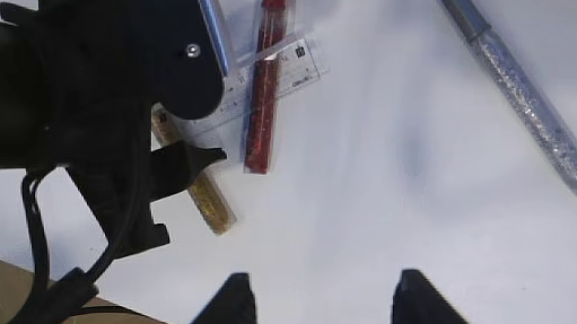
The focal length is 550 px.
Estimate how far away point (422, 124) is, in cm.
30.7
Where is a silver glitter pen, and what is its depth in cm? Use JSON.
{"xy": [521, 90], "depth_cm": 27.8}
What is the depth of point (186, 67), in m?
0.20
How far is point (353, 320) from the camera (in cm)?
33.5
